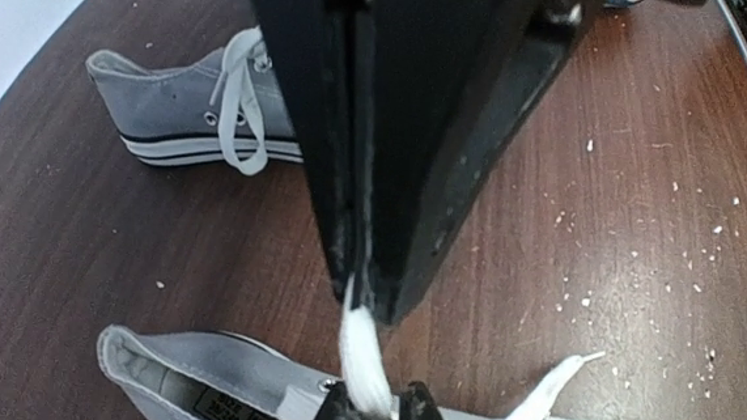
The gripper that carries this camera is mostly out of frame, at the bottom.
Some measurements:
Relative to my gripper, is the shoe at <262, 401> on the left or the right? left
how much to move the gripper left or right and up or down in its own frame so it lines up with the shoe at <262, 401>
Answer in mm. 41 to the left, 44 down
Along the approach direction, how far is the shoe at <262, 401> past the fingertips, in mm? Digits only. 30
